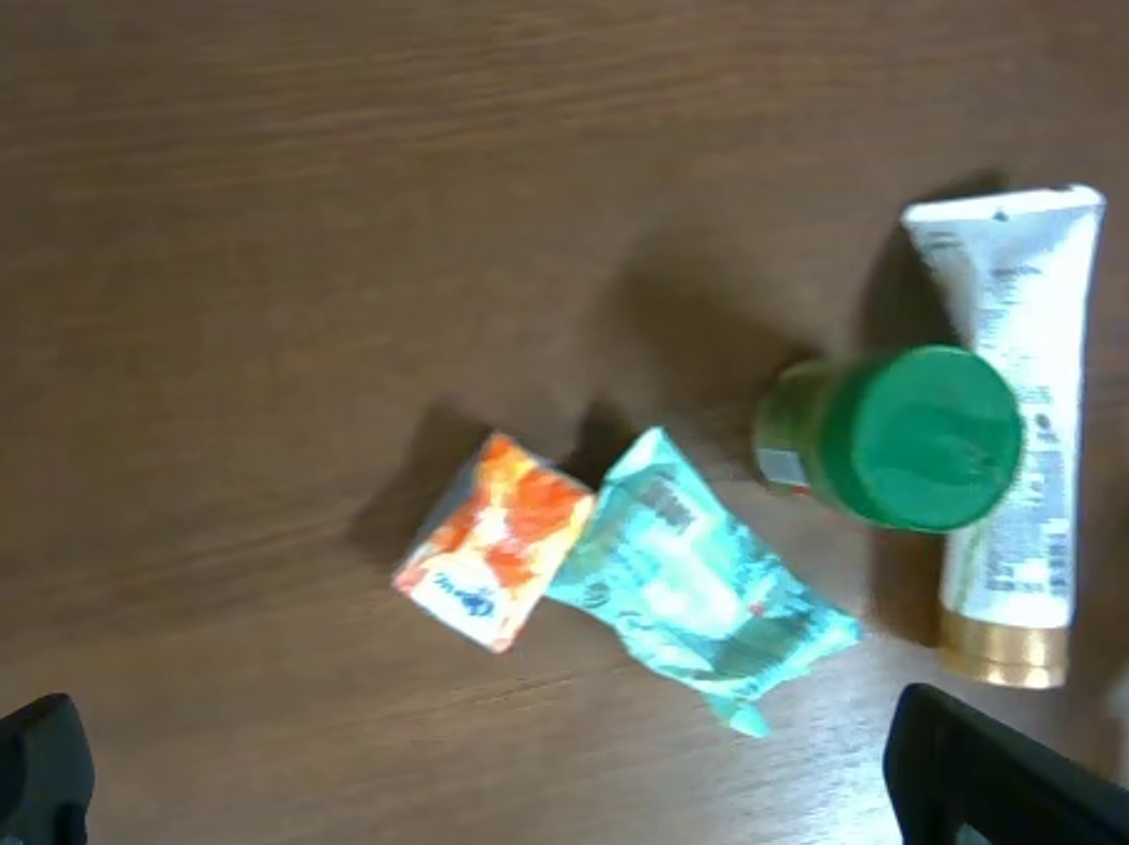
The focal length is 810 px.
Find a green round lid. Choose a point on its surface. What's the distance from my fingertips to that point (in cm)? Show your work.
Where the fingertips would meet: pixel (484, 736), depth ≈ 9.5 cm
Green round lid: pixel (920, 452), depth ≈ 28.3 cm
Forward = object depth − fingertip depth = 28.3 − 9.5 = 18.8 cm
Right of the fingertips ≈ 15.1 cm
Down from the fingertips ≈ -3.3 cm
Straight-line distance = √(forward² + right² + down²) = √(18.8² + 15.1² + (-3.3)²) = 24.3 cm
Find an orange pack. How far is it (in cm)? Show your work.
Pixel: (509, 514)
Edges: (443, 622), (545, 462)
Size in pixels = √((545 − 443)² + (622 − 462)²) = 190 px
True size ≈ 7.5 cm
Distance = focal length × true size ÷ size in pixels = 810 × 7.5 ÷ 190 = 32.0 cm
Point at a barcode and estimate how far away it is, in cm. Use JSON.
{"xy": [659, 497], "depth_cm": 32.9}
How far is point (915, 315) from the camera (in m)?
0.37
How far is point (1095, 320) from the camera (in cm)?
38.2
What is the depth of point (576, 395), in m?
0.35
